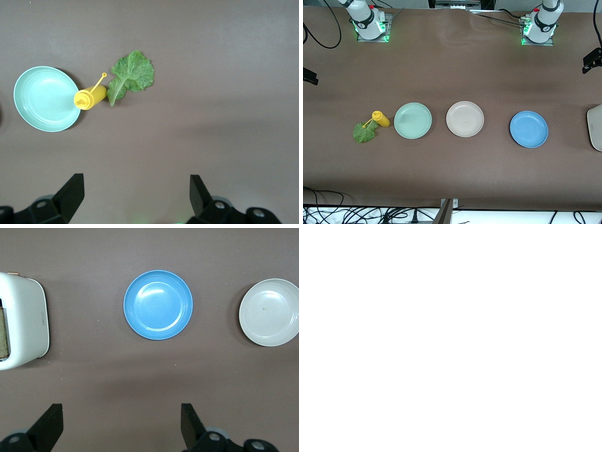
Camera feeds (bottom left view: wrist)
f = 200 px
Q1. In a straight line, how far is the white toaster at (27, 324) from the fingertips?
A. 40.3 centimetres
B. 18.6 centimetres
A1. A

